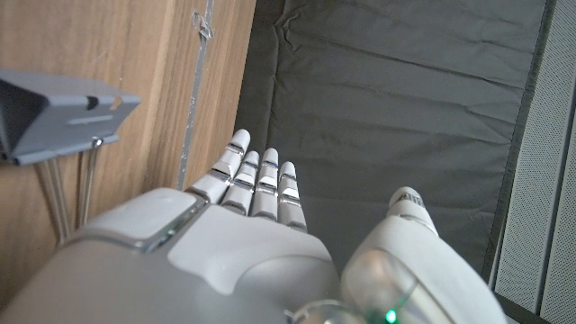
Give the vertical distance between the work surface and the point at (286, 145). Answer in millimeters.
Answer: Approximately 141 mm
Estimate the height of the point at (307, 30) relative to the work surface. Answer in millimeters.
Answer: Approximately 140 mm
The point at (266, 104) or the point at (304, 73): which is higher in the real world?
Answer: The point at (304, 73)
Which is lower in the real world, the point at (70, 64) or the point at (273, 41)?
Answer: The point at (70, 64)
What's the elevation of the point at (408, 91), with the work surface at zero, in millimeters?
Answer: Approximately 455 mm
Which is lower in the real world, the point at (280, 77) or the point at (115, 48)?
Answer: The point at (115, 48)
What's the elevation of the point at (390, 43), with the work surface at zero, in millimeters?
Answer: Approximately 375 mm
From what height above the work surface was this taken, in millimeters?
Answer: Approximately 108 mm
